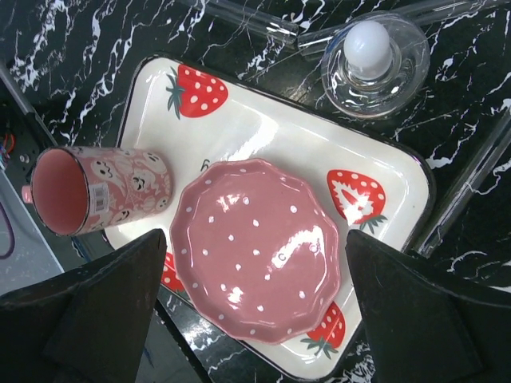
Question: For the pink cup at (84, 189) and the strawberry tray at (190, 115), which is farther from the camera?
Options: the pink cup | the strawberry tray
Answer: the strawberry tray

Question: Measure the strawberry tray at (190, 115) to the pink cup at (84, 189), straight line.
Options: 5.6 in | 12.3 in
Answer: 5.6 in

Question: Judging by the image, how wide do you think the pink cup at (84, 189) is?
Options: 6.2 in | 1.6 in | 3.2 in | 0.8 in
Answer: 3.2 in

